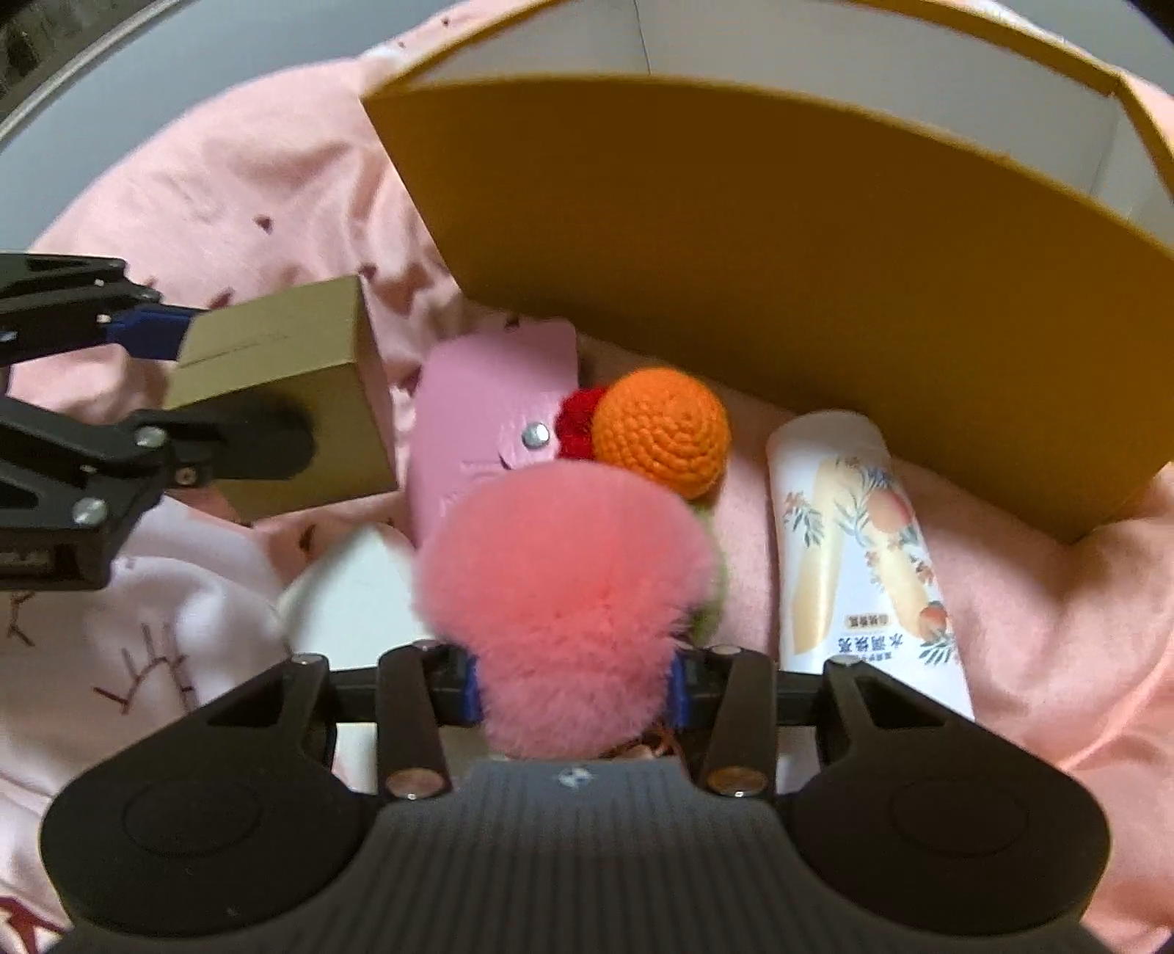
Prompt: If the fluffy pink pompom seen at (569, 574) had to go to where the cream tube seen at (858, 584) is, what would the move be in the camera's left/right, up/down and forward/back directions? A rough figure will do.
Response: Right by 8 centimeters; down by 1 centimeter; forward by 3 centimeters

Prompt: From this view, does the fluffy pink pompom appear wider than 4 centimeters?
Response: Yes

